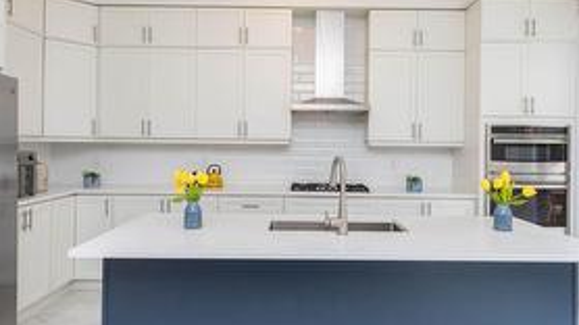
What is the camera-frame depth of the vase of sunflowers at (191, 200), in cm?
224.2
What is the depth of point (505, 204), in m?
2.33
